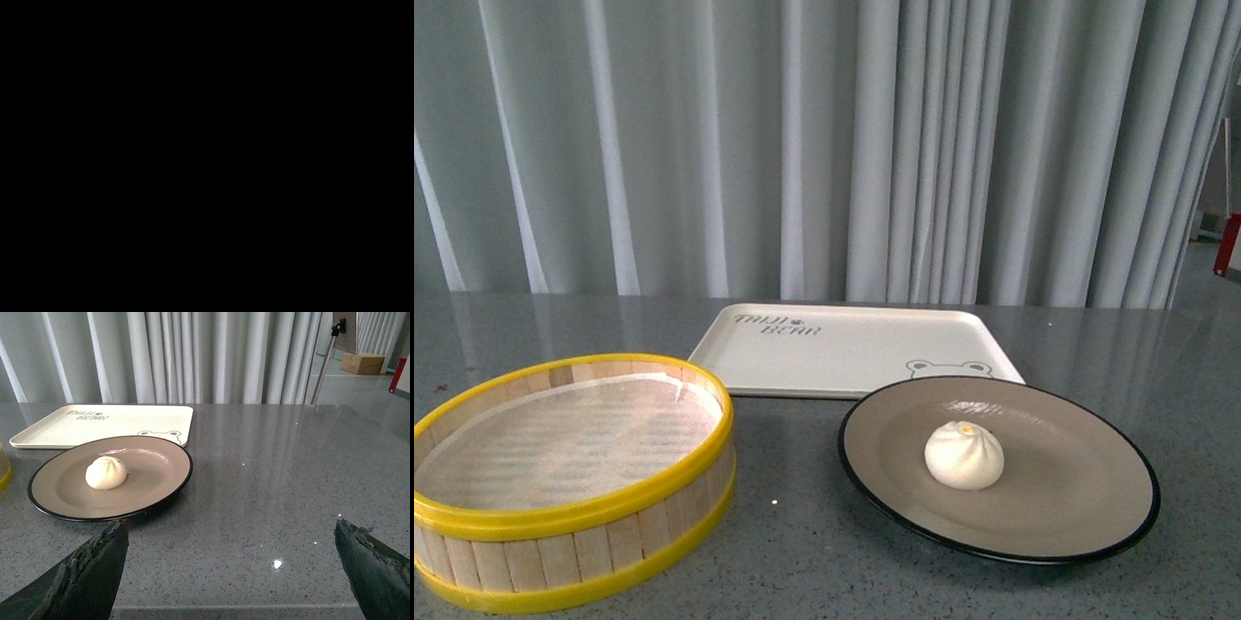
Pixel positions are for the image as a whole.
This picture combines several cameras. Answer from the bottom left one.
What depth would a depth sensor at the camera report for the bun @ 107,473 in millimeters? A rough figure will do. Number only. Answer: 359
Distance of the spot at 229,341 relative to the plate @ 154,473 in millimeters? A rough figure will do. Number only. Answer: 508
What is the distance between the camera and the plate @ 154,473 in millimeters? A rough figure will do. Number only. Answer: 407
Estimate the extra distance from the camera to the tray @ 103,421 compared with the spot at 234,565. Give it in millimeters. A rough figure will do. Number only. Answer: 386
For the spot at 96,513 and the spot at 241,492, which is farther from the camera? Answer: spot at 241,492
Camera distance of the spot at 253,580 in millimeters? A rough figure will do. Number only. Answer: 262
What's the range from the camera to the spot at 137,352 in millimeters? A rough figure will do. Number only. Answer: 737
